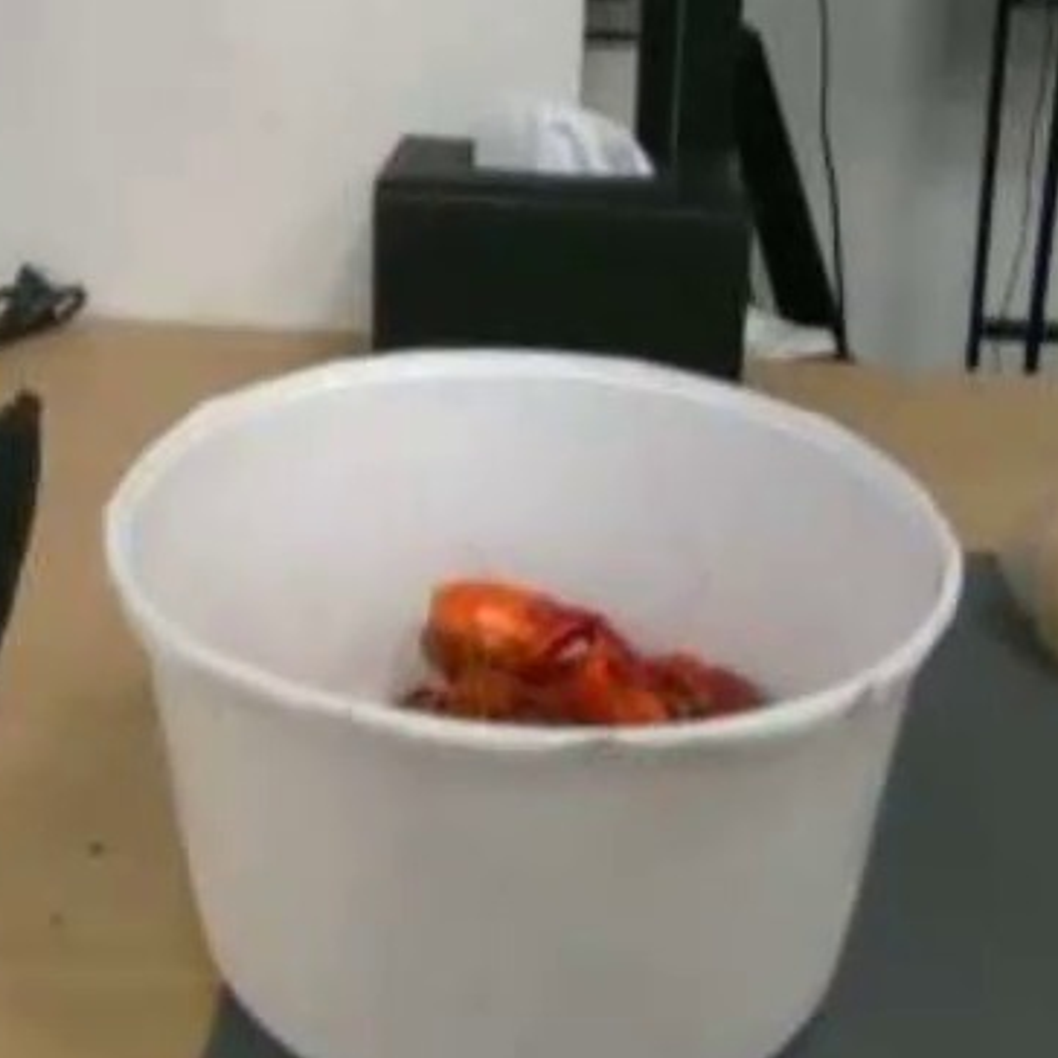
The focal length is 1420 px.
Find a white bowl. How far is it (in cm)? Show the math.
Pixel: (513, 928)
Endpoints: (121, 598), (868, 847)
Size in the image = √((868 − 121)² + (847 − 598)²) = 787 px
True size ≈ 18.6 cm
Distance from the camera = focal length × true size ÷ size in the image = 1420 × 18.6 ÷ 787 = 33.6 cm
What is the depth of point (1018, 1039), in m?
0.37
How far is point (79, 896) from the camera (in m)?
0.42
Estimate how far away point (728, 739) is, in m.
0.29
